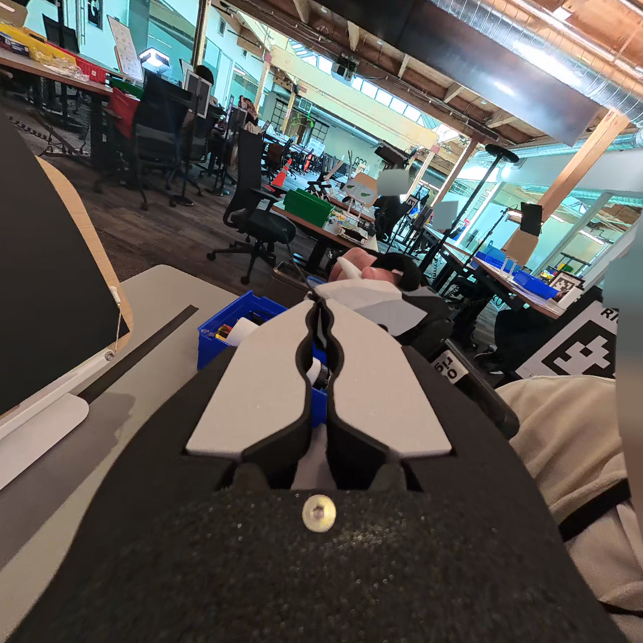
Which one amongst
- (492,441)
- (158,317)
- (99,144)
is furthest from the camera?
(99,144)

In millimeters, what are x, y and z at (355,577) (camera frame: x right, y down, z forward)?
(5, 39, 42)

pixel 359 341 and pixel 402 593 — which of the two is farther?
pixel 359 341

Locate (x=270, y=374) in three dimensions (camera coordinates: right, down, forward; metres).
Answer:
(-0.015, 0.016, 0.084)

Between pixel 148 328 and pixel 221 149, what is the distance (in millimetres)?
4574

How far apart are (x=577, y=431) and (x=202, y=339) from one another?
0.570m

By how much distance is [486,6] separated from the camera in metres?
2.514

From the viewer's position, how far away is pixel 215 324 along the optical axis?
0.541 m

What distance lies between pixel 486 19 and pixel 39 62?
372.3cm

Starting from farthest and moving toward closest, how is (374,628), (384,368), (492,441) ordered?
(384,368), (492,441), (374,628)

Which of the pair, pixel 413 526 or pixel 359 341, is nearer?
pixel 413 526

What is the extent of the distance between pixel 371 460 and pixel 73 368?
37.3 cm

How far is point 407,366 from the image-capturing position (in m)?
0.086

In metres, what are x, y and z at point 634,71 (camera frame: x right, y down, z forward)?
(3.060, -2.442, 2.662)

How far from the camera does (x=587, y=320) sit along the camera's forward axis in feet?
2.194

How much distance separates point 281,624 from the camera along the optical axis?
0.038m

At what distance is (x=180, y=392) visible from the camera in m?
0.078

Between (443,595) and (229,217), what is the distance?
235.6 centimetres

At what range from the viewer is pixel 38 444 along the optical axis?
13.60 inches

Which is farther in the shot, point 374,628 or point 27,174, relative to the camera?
point 27,174

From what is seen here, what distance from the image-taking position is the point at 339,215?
241.2 cm

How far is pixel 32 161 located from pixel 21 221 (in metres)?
0.070

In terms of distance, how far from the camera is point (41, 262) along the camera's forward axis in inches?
11.11
